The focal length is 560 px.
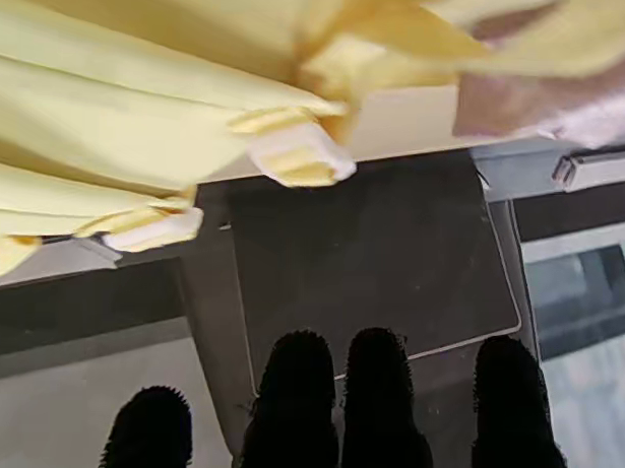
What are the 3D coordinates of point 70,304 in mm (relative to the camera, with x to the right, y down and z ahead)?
(-224, 66, 588)

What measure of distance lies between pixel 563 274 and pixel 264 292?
37.8 cm

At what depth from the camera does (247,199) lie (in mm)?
611

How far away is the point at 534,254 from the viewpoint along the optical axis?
0.674m

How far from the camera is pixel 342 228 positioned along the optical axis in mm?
625

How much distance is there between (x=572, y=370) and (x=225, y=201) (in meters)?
0.466

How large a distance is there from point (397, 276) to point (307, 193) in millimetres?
137

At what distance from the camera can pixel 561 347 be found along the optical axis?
65.9 centimetres

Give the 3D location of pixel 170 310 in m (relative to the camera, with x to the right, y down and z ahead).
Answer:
(-0.137, 0.075, 0.598)

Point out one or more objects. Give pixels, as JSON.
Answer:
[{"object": "yellow strap", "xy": [602, 0]}]

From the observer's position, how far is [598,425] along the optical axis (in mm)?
653

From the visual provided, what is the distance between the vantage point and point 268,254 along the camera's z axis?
609mm

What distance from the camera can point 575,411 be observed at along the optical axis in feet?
2.129

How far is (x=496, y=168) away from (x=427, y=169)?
97mm

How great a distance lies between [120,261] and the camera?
0.592 m
